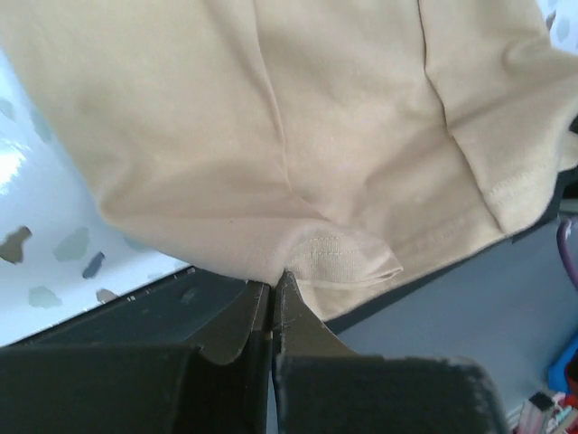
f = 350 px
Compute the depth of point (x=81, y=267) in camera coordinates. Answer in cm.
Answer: 18
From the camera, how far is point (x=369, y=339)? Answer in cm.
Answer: 30
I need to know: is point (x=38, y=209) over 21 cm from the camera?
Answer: no
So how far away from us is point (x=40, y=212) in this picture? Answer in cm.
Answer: 16
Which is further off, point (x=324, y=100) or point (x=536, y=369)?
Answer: point (x=536, y=369)
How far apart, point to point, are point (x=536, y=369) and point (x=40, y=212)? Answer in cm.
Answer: 65
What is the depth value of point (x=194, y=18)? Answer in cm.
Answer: 15
